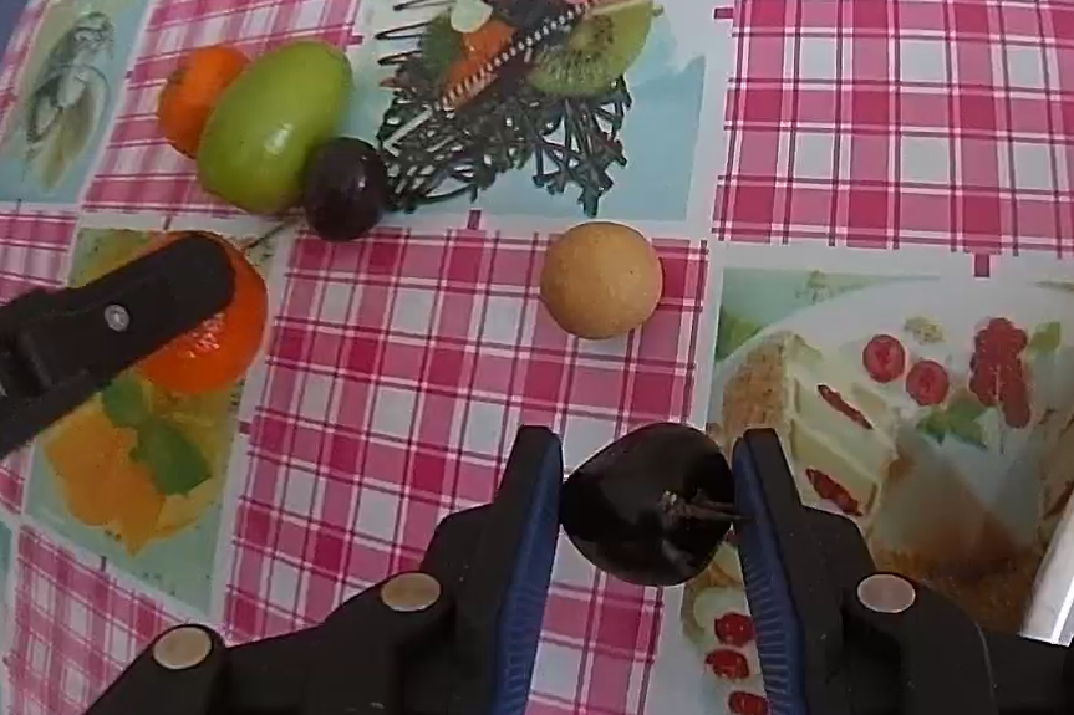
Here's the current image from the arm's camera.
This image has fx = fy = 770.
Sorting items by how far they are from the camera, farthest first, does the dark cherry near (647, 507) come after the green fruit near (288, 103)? yes
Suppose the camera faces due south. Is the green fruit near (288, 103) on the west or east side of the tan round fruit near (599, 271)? east
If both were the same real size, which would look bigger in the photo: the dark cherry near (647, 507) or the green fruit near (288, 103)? the dark cherry
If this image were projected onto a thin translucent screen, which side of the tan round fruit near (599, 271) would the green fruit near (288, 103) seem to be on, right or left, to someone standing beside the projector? left
